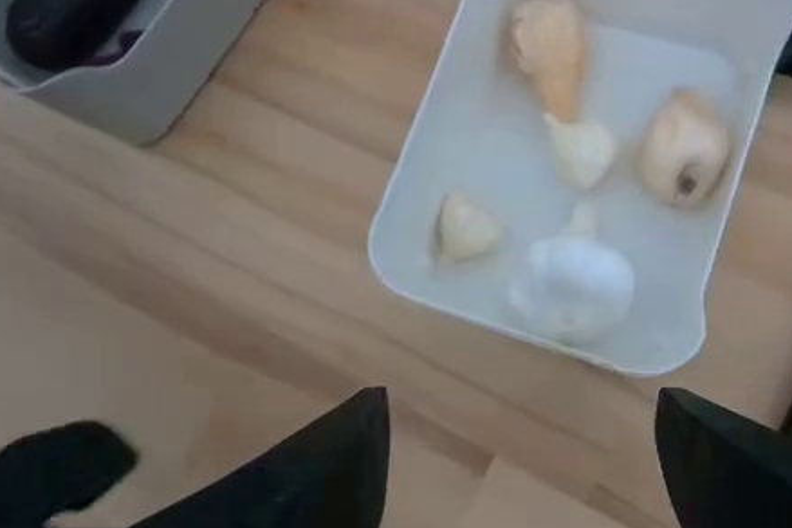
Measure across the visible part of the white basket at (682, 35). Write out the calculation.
True size ≈ 13.8 cm
Edge pixels: (429, 90), (738, 185)
Size in pixels = √((738 − 429)² + (185 − 90)²) = 323 px
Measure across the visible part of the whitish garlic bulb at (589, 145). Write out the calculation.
True size ≈ 2.9 cm
Edge pixels: (556, 154), (614, 140)
Size in pixels = √((614 − 556)² + (154 − 140)²) = 60 px
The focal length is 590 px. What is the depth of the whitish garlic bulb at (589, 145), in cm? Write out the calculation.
Distance from the camera = focal length × true size ÷ size in pixels = 590 × 2.9 ÷ 60 = 28.5 cm
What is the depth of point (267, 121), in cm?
35.3
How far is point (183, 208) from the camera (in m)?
0.351
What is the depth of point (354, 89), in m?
0.347
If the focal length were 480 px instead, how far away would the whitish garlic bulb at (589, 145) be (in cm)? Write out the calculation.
Distance from the camera = focal length × true size ÷ size in pixels = 480 × 2.9 ÷ 60 = 23.2 cm
